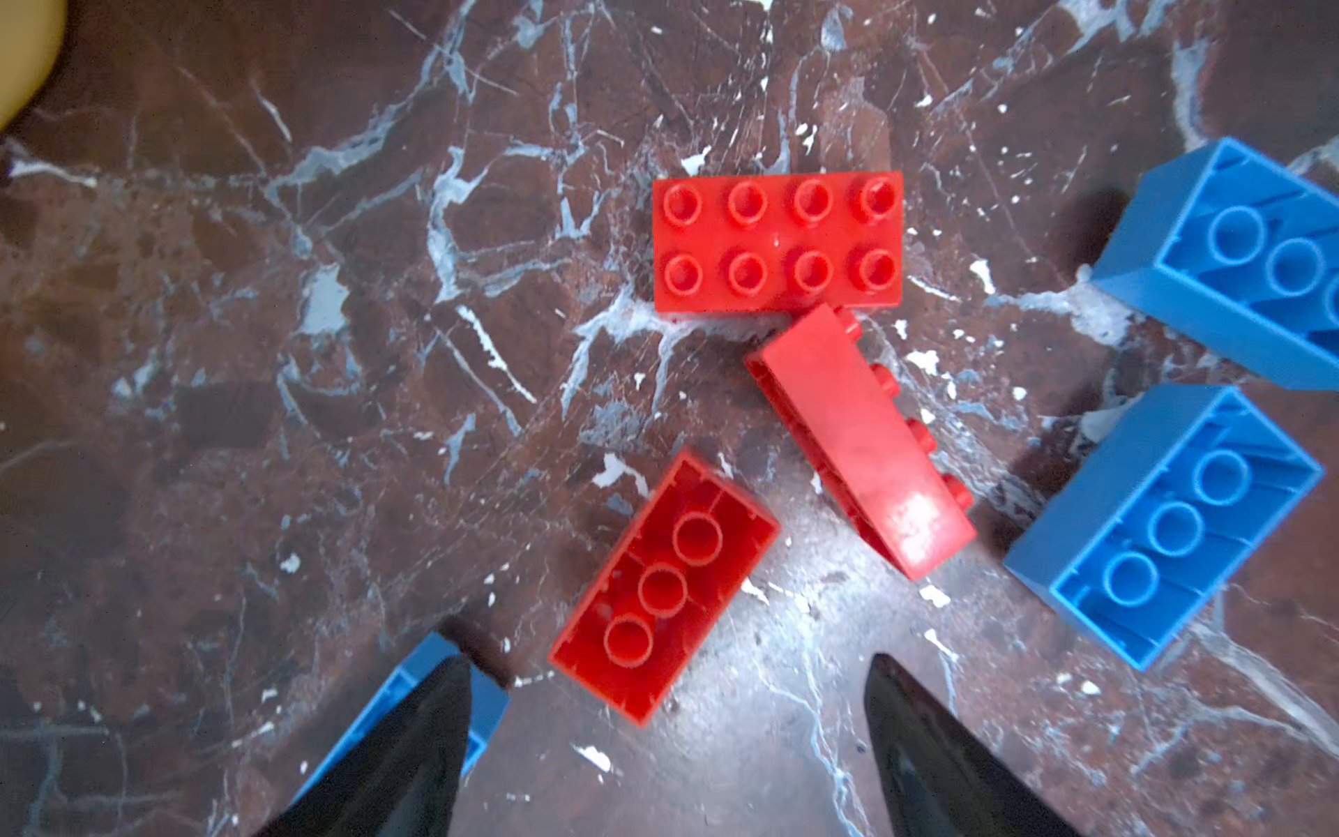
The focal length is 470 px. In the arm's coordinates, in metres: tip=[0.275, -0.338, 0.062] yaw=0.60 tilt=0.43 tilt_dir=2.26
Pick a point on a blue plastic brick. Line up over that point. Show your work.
Blue plastic brick: at (1192, 480)
Going straight down, the gripper lands at: (667, 614)
Offset right in the image: about 0.132 m
Offset up in the image: about 0.034 m
Image right, in the arm's axes = (cos(yaw), sin(yaw)) = (cos(0.60), sin(0.60)) = (0.825, 0.565)
Image up, in the arm's axes = (-sin(yaw), cos(yaw)) = (-0.565, 0.825)
Move = offset right * image right + offset up * image up = 0.132 * (0.825, 0.565) + 0.034 * (-0.565, 0.825) = (0.090, 0.103) m
Target = tip + move = (0.275, -0.338) + (0.090, 0.103) = (0.365, -0.235) m
Distance to move = sqrt(0.090^2 + 0.103^2) = 0.137 m
Lined up already (within 0.02 m)? 0.137 >= 0.02, so no
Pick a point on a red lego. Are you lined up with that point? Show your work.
Red lego: at (694, 542)
Going straight down, the gripper lands at: (667, 614)
Offset right in the image: about 0.007 m
Offset up in the image: about 0.017 m
Image right, in the arm's axes = (cos(yaw), sin(yaw)) = (cos(0.60), sin(0.60)) = (0.825, 0.565)
Image up, in the arm's axes = (-sin(yaw), cos(yaw)) = (-0.565, 0.825)
Move = offset right * image right + offset up * image up = 0.007 * (0.825, 0.565) + 0.017 * (-0.565, 0.825) = (-0.004, 0.018) m
Target = tip + move = (0.275, -0.338) + (-0.004, 0.018) = (0.271, -0.320) m
Distance to move = sqrt((-0.004)^2 + 0.018^2) = 0.018 m
Lined up (within 0.02 m)? 0.018 < 0.02, so yes
